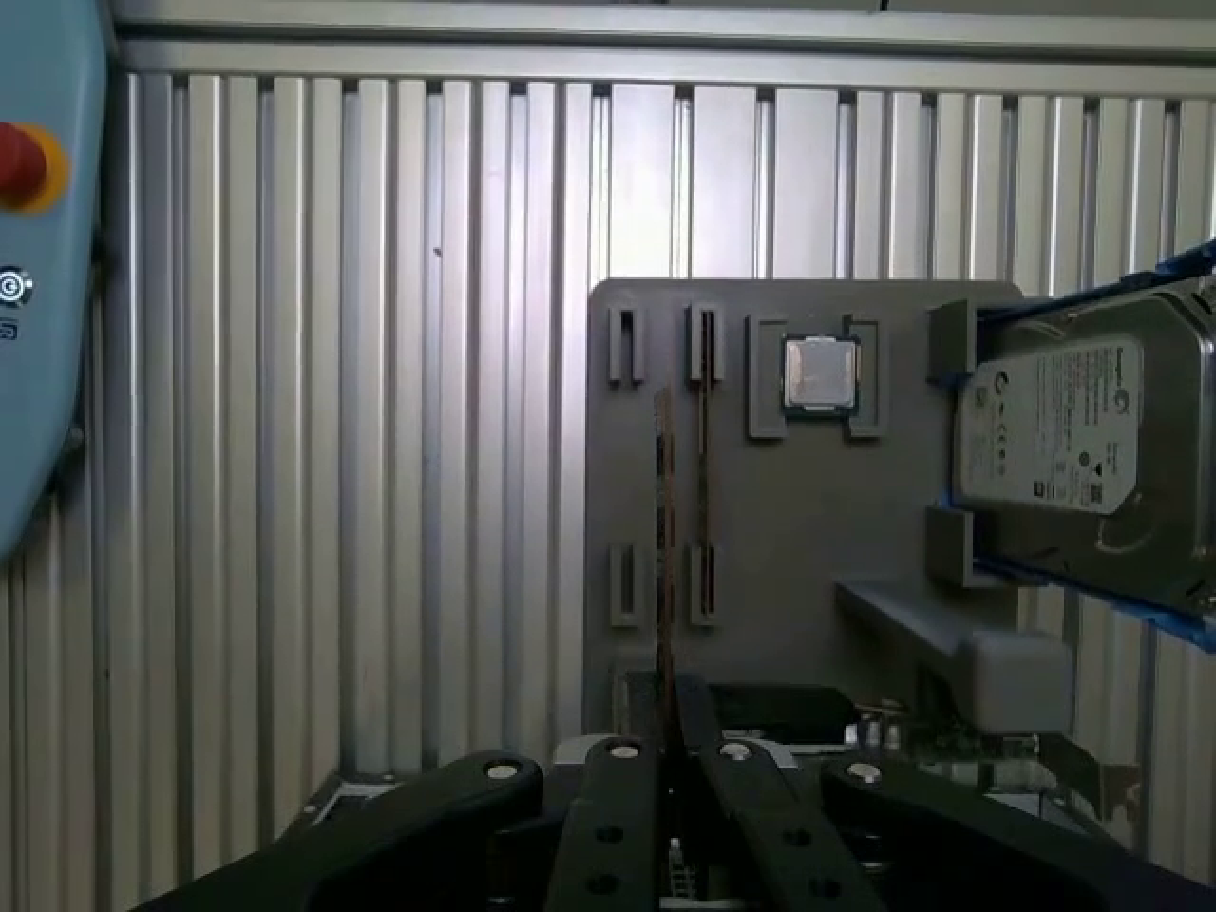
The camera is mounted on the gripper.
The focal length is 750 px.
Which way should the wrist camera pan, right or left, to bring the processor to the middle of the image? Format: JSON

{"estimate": "right"}

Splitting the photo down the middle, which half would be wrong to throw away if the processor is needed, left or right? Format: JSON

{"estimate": "right"}

